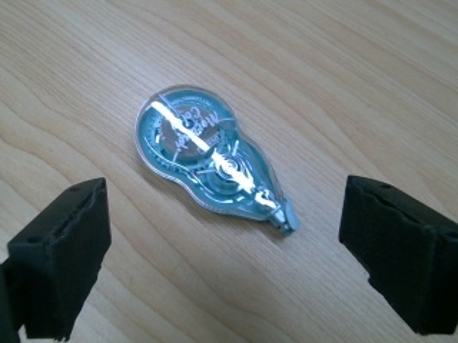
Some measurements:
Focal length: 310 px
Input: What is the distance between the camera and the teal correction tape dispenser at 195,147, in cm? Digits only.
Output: 14.6
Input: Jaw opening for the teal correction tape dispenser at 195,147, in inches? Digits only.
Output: 1.5
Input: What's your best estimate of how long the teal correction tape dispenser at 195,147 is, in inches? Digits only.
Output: 3.6
